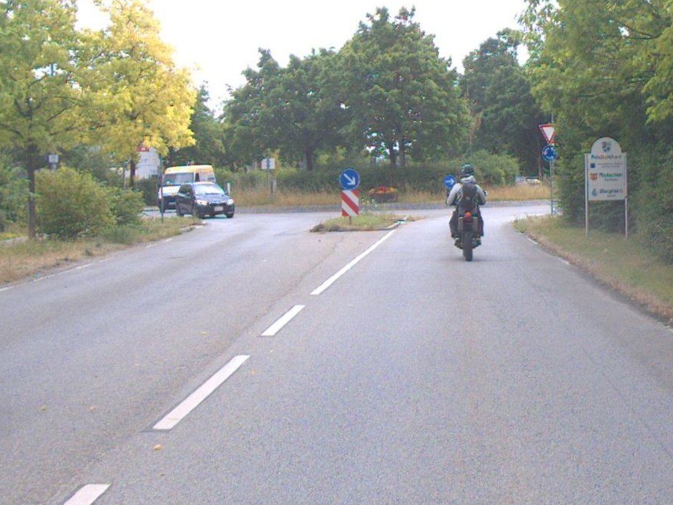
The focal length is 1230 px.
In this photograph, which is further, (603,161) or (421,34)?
(421,34)

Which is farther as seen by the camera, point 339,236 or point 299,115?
point 299,115

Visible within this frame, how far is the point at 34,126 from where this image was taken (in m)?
30.9

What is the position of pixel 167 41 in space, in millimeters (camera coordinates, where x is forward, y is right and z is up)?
(39242, -5253, 6308)

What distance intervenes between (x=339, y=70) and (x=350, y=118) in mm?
5790

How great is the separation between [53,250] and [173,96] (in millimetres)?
11310

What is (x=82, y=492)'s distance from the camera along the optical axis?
20.0ft

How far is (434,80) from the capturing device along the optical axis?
6219cm

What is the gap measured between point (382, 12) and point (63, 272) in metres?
42.2

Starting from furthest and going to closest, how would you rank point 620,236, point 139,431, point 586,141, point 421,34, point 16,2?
point 421,34, point 586,141, point 620,236, point 16,2, point 139,431

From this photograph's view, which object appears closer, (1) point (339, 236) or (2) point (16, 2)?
(2) point (16, 2)

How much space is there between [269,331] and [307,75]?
58103 mm

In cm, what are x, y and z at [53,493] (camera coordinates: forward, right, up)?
(622, -136, -110)

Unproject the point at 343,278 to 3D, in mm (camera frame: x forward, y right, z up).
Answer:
(19054, 118, -381)

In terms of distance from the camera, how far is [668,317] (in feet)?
45.0

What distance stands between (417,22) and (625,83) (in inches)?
1483

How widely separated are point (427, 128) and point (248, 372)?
2030 inches

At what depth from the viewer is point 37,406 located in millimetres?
8596

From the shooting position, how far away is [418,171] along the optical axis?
63275 mm

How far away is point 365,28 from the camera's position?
6417 centimetres

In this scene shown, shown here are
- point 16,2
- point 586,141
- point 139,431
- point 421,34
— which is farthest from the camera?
point 421,34

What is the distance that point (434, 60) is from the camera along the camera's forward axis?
207 feet

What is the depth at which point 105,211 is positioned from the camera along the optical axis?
34.3 meters
